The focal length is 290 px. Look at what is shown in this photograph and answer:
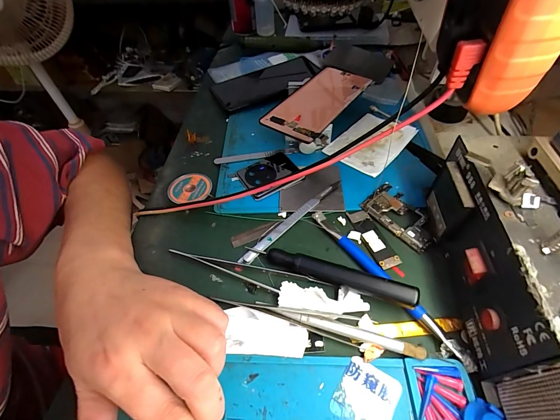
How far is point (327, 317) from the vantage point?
22.3cm

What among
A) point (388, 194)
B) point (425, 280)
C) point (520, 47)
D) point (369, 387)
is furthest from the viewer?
point (388, 194)

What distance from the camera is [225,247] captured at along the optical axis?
0.28m

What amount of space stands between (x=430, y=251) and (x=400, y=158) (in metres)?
0.12

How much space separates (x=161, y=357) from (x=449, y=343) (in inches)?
7.63

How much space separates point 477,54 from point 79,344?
27.9 cm

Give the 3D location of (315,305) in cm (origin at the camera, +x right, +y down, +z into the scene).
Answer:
(2.8, 7.4, 22.5)

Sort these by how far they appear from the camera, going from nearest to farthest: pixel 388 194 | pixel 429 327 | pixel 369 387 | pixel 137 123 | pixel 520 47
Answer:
pixel 520 47
pixel 369 387
pixel 429 327
pixel 388 194
pixel 137 123

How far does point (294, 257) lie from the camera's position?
0.25 m

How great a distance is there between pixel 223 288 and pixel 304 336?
0.08 meters

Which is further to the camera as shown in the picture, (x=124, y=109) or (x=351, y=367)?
(x=124, y=109)

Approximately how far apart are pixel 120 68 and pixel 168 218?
3.002ft

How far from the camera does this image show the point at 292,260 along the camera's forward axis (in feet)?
0.82

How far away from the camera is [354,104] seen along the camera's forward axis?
36.3 cm

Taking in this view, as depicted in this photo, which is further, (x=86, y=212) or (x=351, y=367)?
(x=86, y=212)

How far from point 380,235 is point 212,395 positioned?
19.1cm

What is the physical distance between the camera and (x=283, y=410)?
193 millimetres

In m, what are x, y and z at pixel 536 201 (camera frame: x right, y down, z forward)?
(0.158, -0.006, 0.180)

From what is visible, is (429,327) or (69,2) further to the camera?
(69,2)

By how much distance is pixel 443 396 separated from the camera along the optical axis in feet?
0.63

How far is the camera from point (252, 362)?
8.28 inches

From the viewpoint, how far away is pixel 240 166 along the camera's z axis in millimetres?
343

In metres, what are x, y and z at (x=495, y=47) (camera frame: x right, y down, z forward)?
(0.105, -0.079, 0.141)
